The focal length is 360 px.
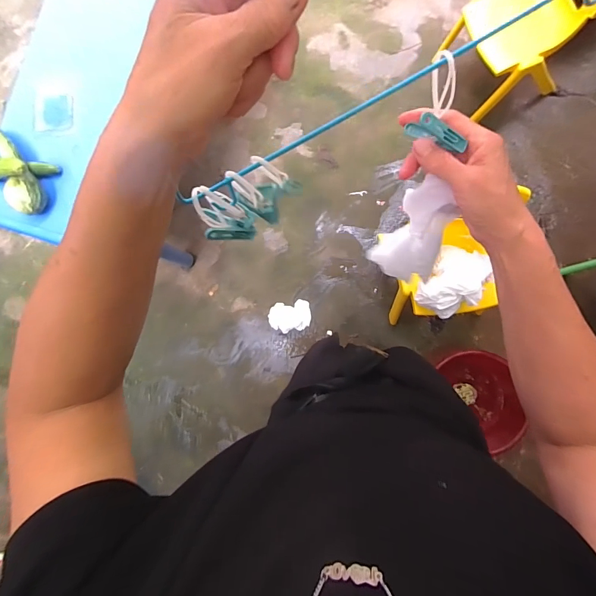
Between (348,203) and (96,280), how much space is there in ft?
4.46

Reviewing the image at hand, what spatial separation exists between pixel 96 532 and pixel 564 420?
378mm

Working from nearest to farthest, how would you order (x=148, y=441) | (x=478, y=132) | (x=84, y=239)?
1. (x=84, y=239)
2. (x=478, y=132)
3. (x=148, y=441)

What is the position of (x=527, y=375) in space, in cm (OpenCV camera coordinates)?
(22.5, 7.6, 35.1)

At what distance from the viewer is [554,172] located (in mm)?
1309

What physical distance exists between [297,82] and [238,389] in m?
1.24

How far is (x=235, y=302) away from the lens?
1.41 meters

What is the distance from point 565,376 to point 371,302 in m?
1.05

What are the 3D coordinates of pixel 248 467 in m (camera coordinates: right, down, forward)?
(-0.039, 0.136, 0.288)

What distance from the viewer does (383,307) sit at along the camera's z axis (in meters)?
1.37

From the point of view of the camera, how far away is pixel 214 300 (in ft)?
4.62

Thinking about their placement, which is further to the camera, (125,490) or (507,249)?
(507,249)

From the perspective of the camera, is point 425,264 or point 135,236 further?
point 425,264

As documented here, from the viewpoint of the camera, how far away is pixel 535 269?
32.5 cm

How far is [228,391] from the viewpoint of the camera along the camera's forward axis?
4.484ft

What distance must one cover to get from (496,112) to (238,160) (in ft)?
3.34

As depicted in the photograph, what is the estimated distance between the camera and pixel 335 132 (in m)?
1.38

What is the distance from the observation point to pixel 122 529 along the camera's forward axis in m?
0.23

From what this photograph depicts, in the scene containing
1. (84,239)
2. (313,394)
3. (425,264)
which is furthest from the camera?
(425,264)

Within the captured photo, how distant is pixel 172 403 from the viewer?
136.5 centimetres

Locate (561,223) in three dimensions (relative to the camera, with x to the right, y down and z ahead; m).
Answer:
(0.957, -0.269, 1.300)

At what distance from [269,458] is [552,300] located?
0.942 feet

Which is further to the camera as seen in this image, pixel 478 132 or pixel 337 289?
pixel 337 289
